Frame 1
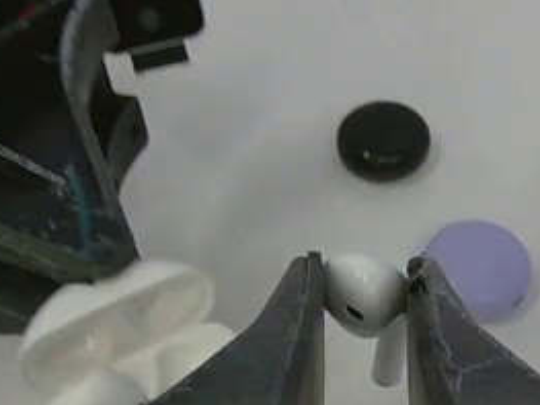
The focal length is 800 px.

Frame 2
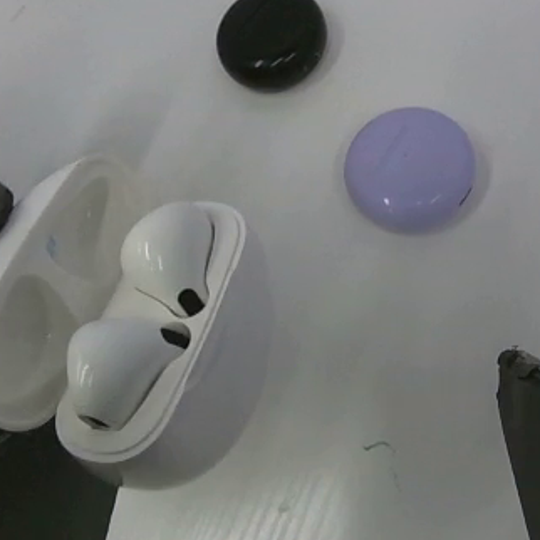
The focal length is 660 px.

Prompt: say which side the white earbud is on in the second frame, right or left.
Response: left

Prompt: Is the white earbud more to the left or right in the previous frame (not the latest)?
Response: right

